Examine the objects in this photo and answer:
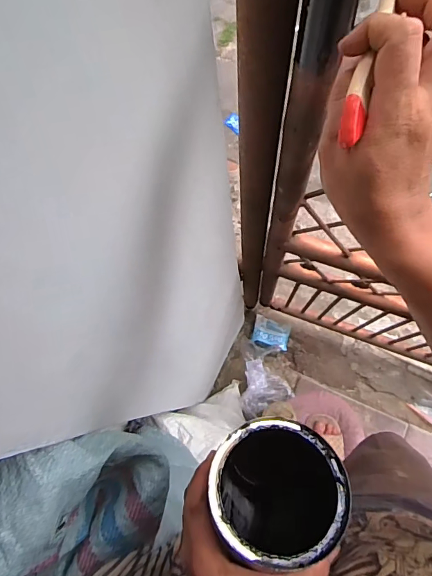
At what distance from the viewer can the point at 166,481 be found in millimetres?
448

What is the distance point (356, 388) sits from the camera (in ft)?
5.027

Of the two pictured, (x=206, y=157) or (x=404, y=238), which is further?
(x=206, y=157)

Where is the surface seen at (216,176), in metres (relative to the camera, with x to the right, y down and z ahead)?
(0.001, -0.126, 0.474)

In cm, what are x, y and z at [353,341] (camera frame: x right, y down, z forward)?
(50.8, 20.1, 153.1)

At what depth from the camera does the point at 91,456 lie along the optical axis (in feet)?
1.211

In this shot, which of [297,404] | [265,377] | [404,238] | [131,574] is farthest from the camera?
[265,377]

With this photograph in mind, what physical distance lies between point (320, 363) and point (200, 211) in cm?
124.4

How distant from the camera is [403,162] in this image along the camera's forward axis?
24.5 cm

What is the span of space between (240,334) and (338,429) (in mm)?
522

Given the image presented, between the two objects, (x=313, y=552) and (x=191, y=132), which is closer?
(x=313, y=552)

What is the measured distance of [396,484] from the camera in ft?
2.022

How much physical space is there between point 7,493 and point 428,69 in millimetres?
419

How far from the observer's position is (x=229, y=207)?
595 mm

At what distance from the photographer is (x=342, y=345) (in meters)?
1.543

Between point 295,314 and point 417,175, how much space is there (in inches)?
48.82

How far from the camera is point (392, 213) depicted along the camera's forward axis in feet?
0.853

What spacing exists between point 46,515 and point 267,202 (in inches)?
23.54

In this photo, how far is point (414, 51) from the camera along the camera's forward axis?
223 millimetres

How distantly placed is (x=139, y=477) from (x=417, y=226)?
376 mm

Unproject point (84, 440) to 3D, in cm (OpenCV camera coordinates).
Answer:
(-13.0, 15.0, 40.1)

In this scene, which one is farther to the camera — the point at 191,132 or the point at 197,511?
the point at 191,132

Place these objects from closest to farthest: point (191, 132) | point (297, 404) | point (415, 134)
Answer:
point (415, 134)
point (191, 132)
point (297, 404)
